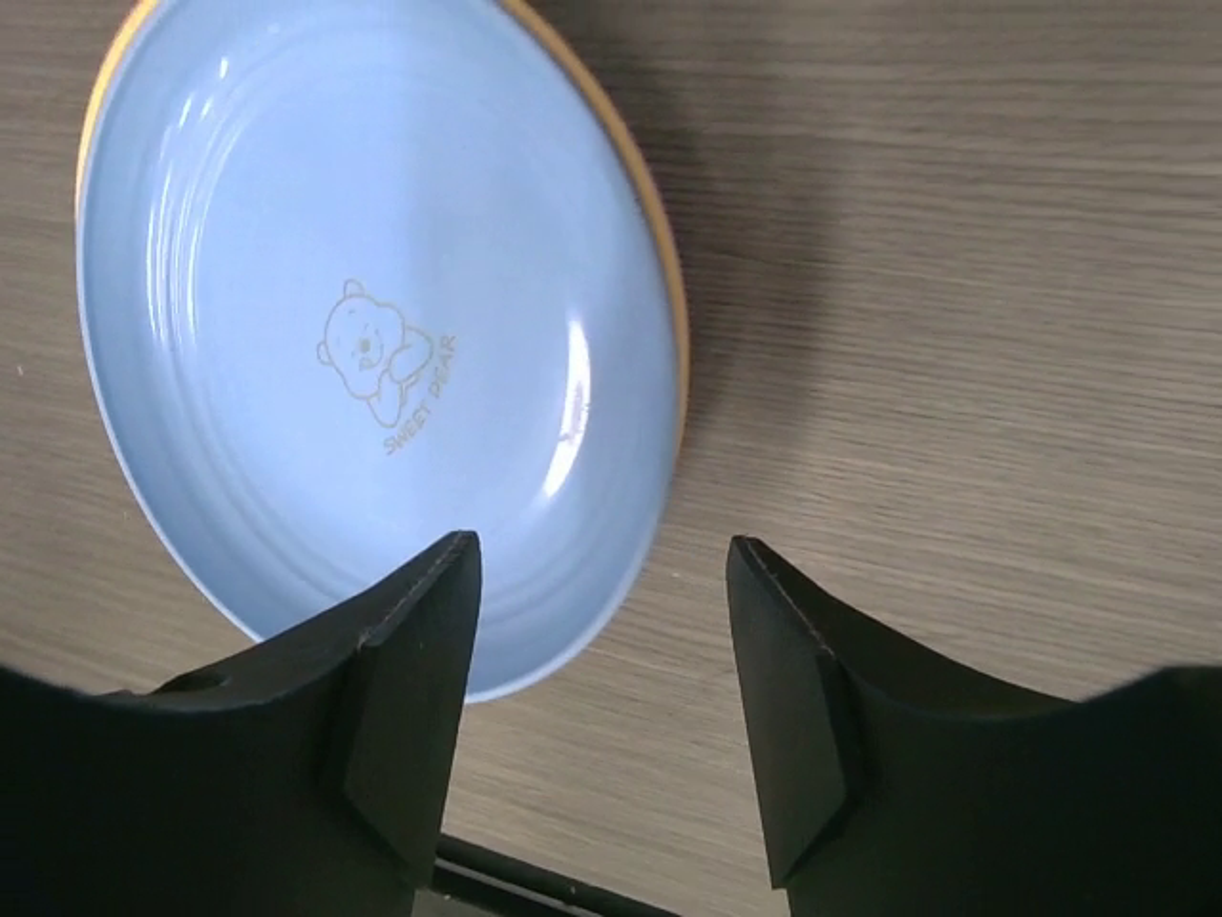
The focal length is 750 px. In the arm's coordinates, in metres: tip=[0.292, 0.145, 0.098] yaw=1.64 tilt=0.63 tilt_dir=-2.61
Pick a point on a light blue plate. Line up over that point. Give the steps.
Light blue plate: pixel (384, 319)
Going straight down, the gripper lands at: (650, 484)
Offset right in the picture ≈ -0.093 m
Offset up in the picture ≈ 0.032 m
Picture right, in the arm's axes = (cos(yaw), sin(yaw)) = (cos(1.64), sin(1.64)) = (-0.069, 0.998)
Picture up, in the arm's axes = (-sin(yaw), cos(yaw)) = (-0.998, -0.069)
Move = offset right × picture right + offset up × picture up = -0.093 × (-0.069, 0.998) + 0.032 × (-0.998, -0.069) = (-0.026, -0.095) m
Goal = tip + move = (0.292, 0.145) + (-0.026, -0.095) = (0.266, 0.050) m
Distance to move = √((-0.026)² + (-0.095)²) = 0.098 m
Already lined up (within 0.02 m)? 0.098 ≥ 0.02, so no
